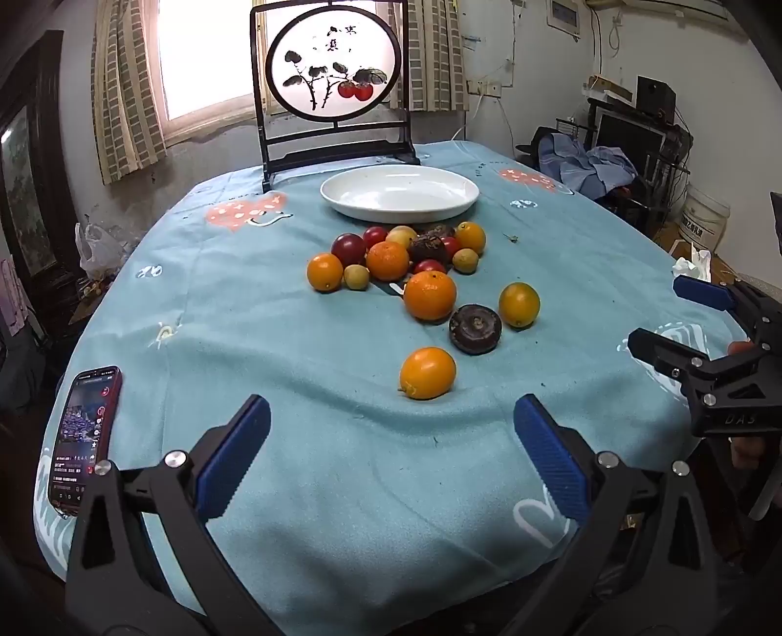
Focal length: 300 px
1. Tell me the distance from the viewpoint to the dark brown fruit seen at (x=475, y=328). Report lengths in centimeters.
Its depth is about 23.1cm.
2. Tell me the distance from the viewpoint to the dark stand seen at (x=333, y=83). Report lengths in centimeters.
Its depth is about 52.0cm.
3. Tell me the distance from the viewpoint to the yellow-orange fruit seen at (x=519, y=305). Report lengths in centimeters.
Its depth is about 23.7cm.
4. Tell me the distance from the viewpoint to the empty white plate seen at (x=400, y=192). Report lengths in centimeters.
Its depth is about 50.0cm.
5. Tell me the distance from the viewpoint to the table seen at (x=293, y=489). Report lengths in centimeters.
Its depth is about 14.5cm.
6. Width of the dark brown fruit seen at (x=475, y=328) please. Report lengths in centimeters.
That'd be about 4.3cm.
